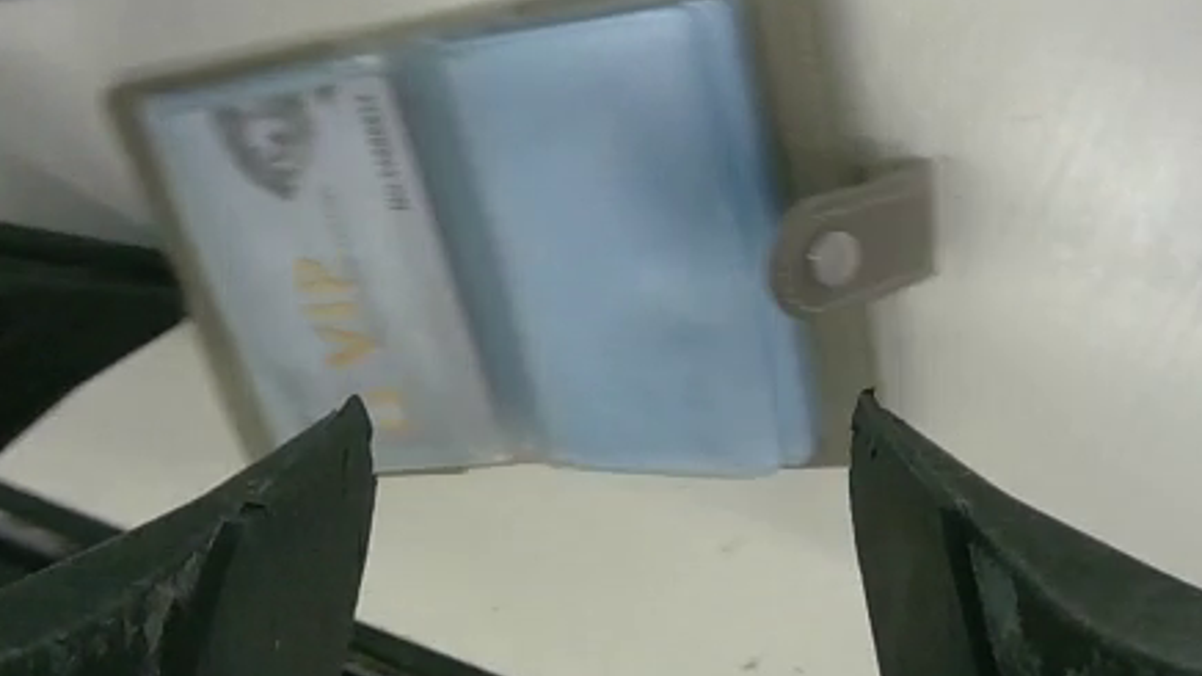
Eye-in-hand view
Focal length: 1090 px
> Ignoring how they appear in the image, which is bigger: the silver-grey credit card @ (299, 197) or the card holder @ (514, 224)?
card holder
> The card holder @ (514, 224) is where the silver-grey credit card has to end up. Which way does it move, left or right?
right
